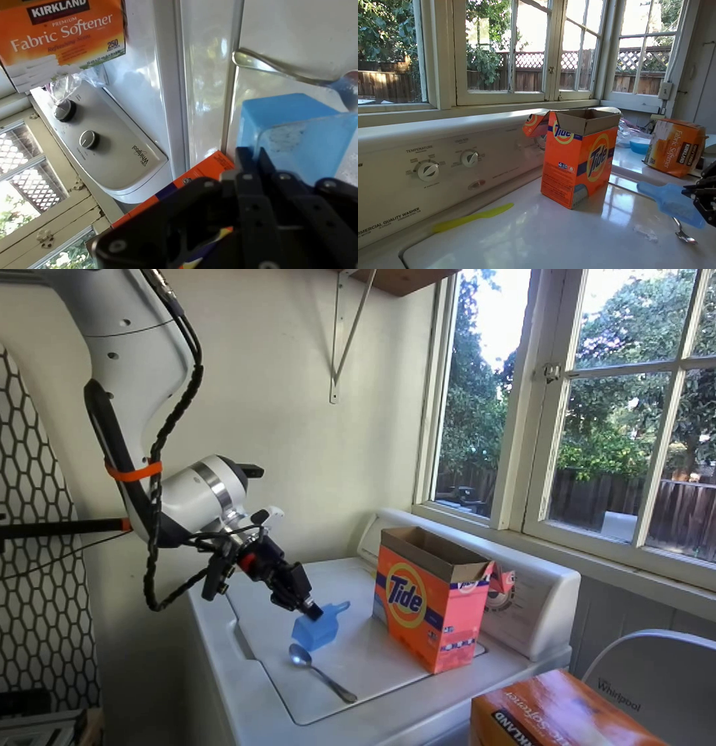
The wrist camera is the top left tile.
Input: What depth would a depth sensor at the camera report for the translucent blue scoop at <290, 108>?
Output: 16.5 cm.
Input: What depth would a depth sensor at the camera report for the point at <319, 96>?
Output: 21.6 cm.
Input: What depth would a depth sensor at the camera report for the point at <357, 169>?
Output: 22.0 cm.
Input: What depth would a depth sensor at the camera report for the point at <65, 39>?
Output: 41.1 cm.
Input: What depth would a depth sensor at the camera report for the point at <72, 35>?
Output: 41.3 cm.
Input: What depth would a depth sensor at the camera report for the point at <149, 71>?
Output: 48.8 cm.
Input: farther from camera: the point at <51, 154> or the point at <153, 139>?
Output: The point at <51, 154>.
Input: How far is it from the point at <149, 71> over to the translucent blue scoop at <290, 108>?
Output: 35.7 cm.
